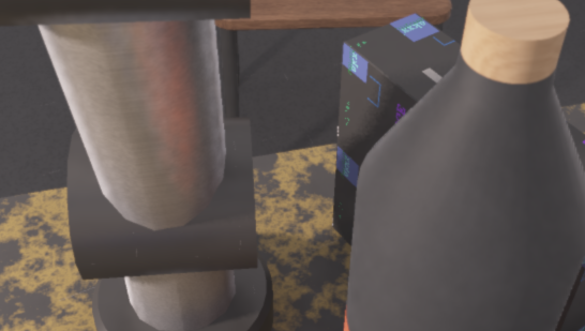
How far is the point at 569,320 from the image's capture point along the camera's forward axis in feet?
1.315

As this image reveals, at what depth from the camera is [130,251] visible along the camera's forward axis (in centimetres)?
41.0

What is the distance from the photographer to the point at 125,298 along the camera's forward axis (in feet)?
1.628

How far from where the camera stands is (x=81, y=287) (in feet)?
1.790

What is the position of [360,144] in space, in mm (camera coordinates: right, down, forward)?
(43, -14, 500)

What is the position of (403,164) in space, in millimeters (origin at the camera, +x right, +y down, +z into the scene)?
(38, 0, 266)

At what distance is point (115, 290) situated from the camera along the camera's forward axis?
50.0 cm

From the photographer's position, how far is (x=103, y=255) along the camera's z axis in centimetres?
41.0

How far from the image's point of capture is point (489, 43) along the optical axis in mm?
229

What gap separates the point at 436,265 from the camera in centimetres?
25.9

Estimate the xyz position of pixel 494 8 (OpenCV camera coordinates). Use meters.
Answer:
(0.061, -0.048, 0.235)

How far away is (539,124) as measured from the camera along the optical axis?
9.60 inches
